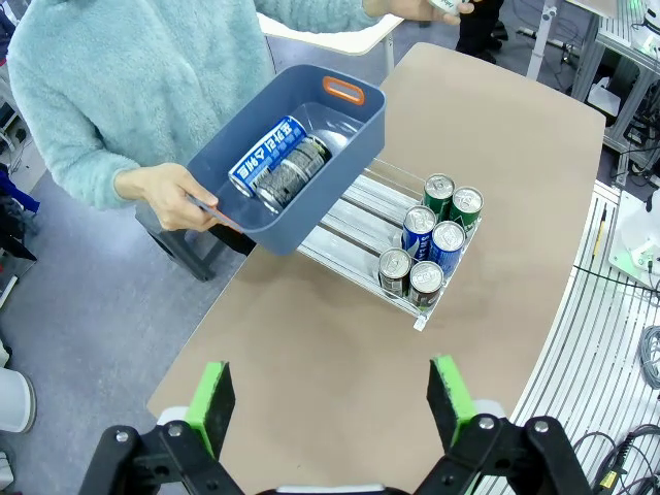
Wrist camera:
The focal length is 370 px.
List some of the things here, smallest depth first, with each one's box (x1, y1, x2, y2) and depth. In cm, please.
1. black can: [257, 136, 332, 213], 53.9 cm
2. black can: [409, 261, 443, 309], 55.2 cm
3. blue can: [430, 221, 466, 277], 55.2 cm
4. blue can: [229, 116, 307, 197], 56.0 cm
5. black can: [378, 249, 412, 297], 56.7 cm
6. blue can: [401, 205, 436, 261], 57.1 cm
7. green can: [450, 187, 484, 233], 57.2 cm
8. green can: [423, 173, 455, 222], 59.2 cm
9. white can rack: [298, 160, 453, 331], 73.3 cm

